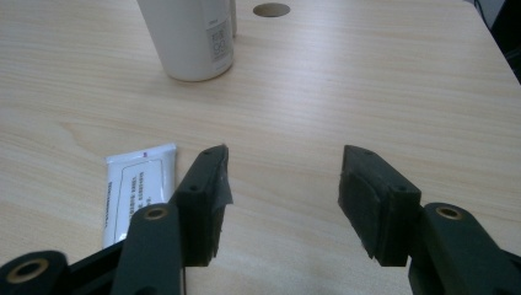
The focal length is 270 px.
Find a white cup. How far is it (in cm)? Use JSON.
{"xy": [188, 23], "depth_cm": 20.1}
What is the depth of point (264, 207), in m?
0.159
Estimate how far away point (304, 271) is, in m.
0.135
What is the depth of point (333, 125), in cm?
19.9
